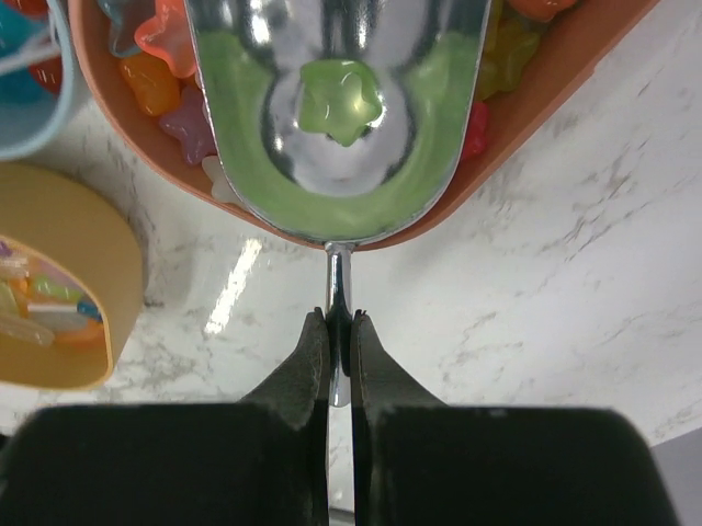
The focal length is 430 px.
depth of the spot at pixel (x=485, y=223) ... 177 mm
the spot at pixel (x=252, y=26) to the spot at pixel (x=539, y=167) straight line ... 116 mm
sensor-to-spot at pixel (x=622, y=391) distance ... 262 mm
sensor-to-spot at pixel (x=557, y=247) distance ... 185 mm
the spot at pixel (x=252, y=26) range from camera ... 87 mm
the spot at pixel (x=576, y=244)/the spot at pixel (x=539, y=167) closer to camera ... The spot at pixel (x=539, y=167)
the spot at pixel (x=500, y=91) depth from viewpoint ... 129 mm
